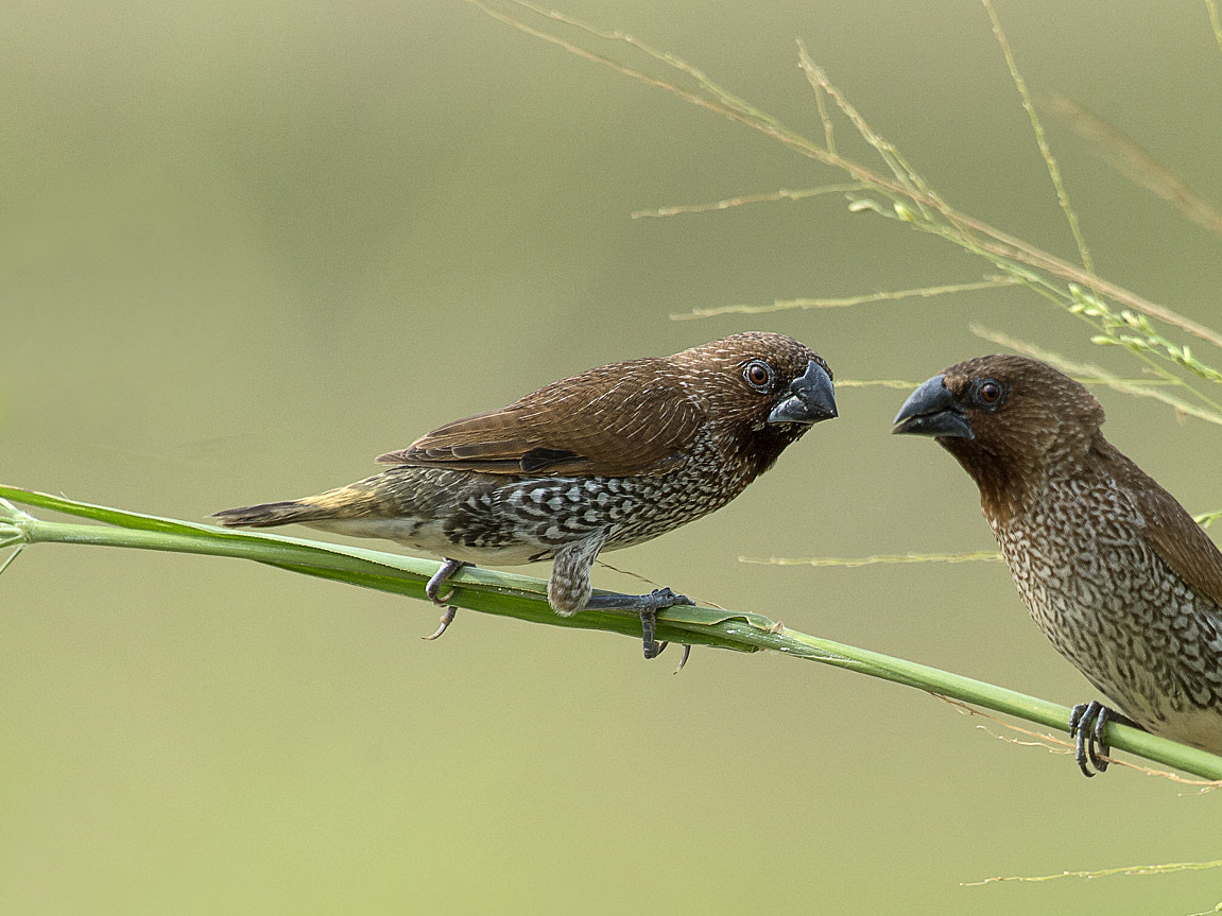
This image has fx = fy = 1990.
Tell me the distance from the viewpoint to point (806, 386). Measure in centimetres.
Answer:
Approximately 31.0 cm.
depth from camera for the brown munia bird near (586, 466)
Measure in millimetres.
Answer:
Close to 333 mm.
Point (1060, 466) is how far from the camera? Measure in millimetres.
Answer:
Maybe 360 mm.
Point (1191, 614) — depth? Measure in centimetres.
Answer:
36.6 cm, roughly.
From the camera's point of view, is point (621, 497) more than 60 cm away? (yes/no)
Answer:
no
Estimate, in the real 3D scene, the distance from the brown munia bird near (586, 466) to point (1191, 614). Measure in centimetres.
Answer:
Around 11.5 cm.
